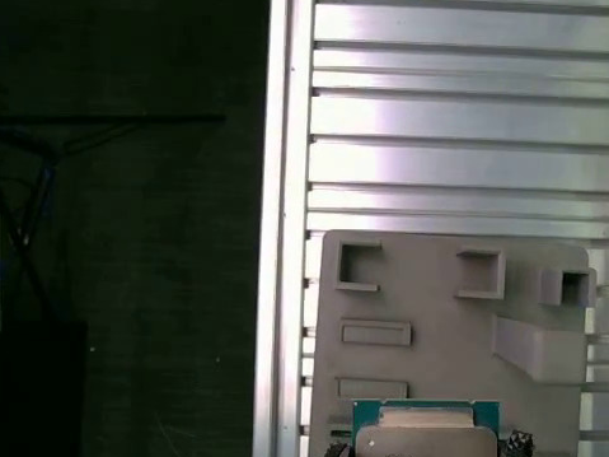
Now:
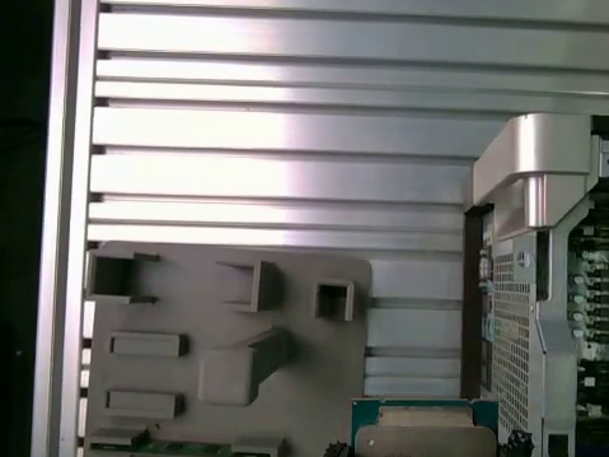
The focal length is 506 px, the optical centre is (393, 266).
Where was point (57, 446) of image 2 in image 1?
[279, 434]
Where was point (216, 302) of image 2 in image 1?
[441, 290]
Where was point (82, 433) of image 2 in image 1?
[305, 421]
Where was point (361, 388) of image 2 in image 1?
[583, 375]
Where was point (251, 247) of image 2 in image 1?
[469, 236]
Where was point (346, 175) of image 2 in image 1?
[562, 165]
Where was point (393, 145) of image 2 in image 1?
[607, 137]
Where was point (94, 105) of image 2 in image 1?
[311, 94]
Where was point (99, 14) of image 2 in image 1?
[315, 5]
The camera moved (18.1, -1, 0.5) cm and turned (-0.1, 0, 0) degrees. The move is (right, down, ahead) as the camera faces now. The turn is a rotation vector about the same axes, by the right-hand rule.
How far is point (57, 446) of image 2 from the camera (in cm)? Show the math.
In image 1: (279, 434)
Lens distortion: small
Without the rotation = (279, 434) rotated by (0.1, 0, 0) degrees = (279, 433)
Disparity in x = 279 - 57 = 222 px
Pixels from centre = 279 - 393 = -114 px
Depth = (focal length × move right - pixels from centre × move ahead) / disparity = (506 × 18.1 - (-114) × 0.5) / 222 = (9158.6 - (-57)) / 222 = 9215.6 / 222 = 41.5 cm
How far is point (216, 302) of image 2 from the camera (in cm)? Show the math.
In image 1: (441, 290)
Lens distortion: small
Without the rotation = (441, 290) rotated by (0.1, 0, 0) degrees = (441, 289)
Disparity in x = 441 - 216 = 225 px
Pixels from centre = 441 - 393 = 48 px
Depth = (focal length × move right - pixels from centre × move ahead) / disparity = (506 × 18.1 - 48 × 0.5) / 225 = (9158.6 - 24) / 225 = 9134.6 / 225 = 40.6 cm
